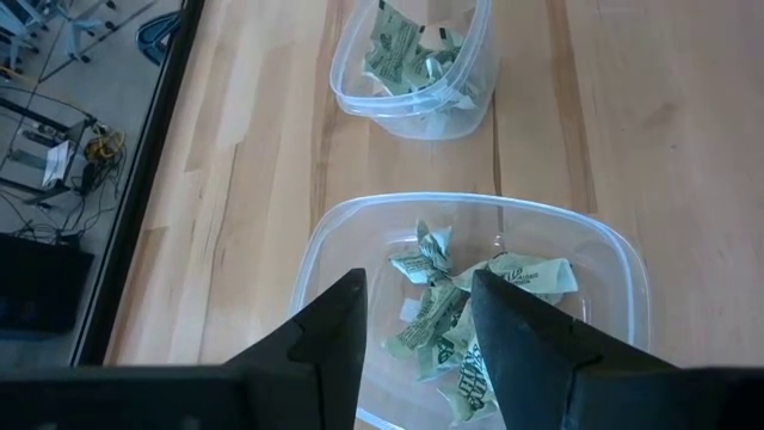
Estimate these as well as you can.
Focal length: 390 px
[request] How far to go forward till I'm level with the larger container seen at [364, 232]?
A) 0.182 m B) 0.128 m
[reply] B
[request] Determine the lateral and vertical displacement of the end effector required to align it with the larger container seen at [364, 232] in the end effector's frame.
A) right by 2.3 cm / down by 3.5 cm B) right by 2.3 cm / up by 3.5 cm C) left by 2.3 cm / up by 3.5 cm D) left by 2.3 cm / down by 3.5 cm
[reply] D
